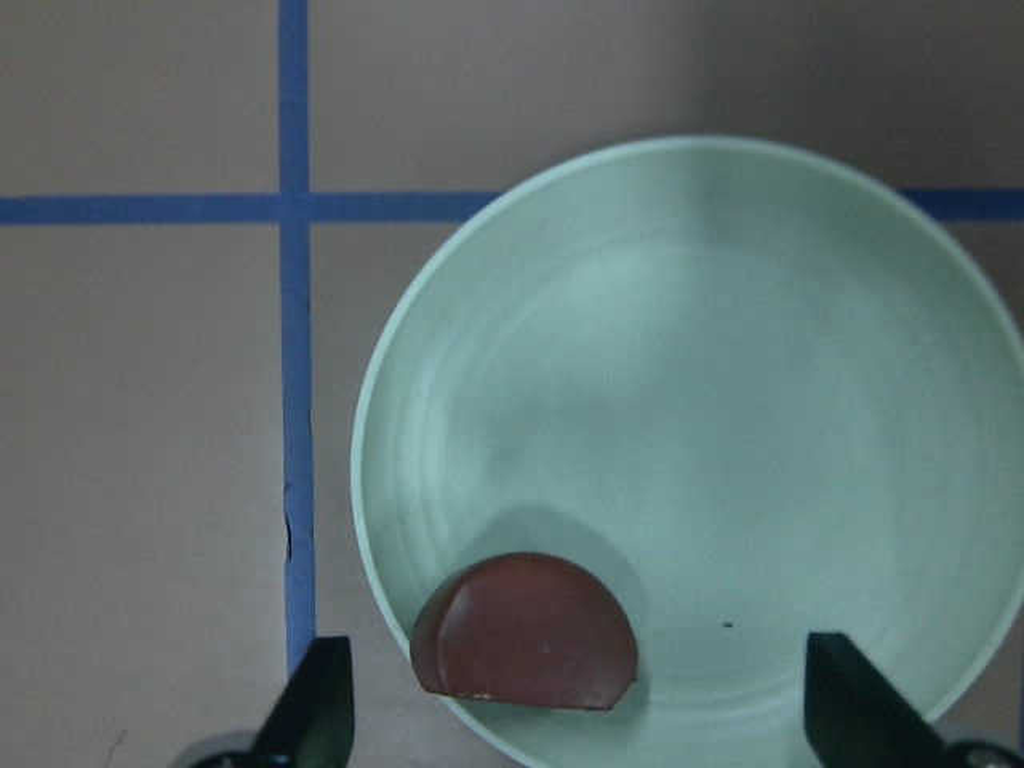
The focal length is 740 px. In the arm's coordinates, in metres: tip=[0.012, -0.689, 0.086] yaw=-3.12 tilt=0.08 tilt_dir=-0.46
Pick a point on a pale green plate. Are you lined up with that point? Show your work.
Pale green plate: at (701, 372)
Going straight down, the gripper lands at: (572, 577)
Gap right in the image ≈ 0.040 m
Gap up in the image ≈ 0.057 m
Image right, in the arm's axes = (cos(yaw), sin(yaw)) = (cos(-3.12), sin(-3.12)) = (-1.000, -0.022)
Image up, in the arm's axes = (-sin(yaw), cos(yaw)) = (0.022, -1.000)
Move = gap right × image right + gap up × image up = 0.040 × (-1.000, -0.022) + 0.057 × (0.022, -1.000) = (-0.039, -0.058) m
Goal = tip + move = (0.012, -0.689) + (-0.039, -0.058) = (-0.027, -0.747) m
Length of the move = √((-0.039)² + (-0.058)²) = 0.070 m
Lined up (within 0.02 m)? 0.070 ≥ 0.02, so no
